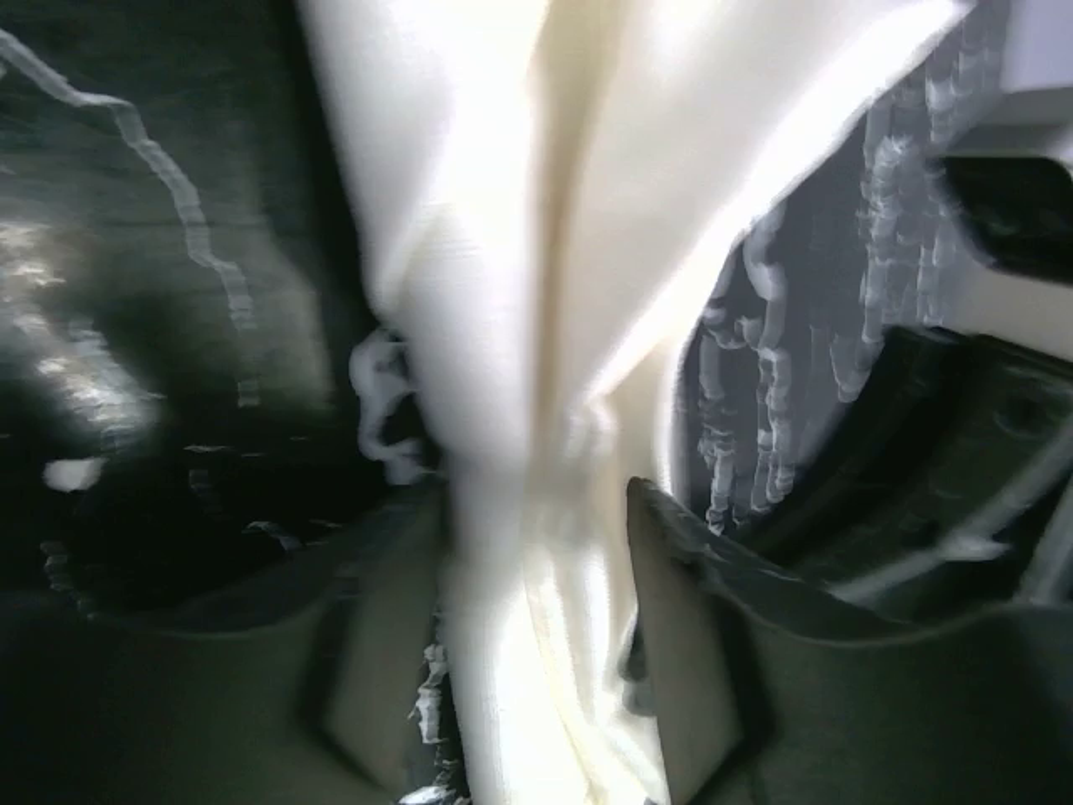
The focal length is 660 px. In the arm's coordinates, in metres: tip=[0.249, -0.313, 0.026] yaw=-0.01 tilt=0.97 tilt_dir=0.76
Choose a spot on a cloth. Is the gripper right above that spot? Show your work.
Cloth: pixel (560, 163)
Spot straight below the gripper: (524, 491)
Offset right in the image ~ 0.006 m
Offset up in the image ~ 0.072 m
Image right, in the arm's axes = (cos(yaw), sin(yaw)) = (cos(-0.01), sin(-0.01)) = (1.000, -0.010)
Image up, in the arm's axes = (-sin(yaw), cos(yaw)) = (0.010, 1.000)
Move = offset right * image right + offset up * image up = 0.006 * (1.000, -0.010) + 0.072 * (0.010, 1.000) = (0.007, 0.072) m
Goal = tip + move = (0.249, -0.313) + (0.007, 0.072) = (0.256, -0.241) m
Length of the move = sqrt(0.007**2 + 0.072**2) = 0.072 m
Lined up (within 0.02 m)? 0.072 >= 0.02, so no
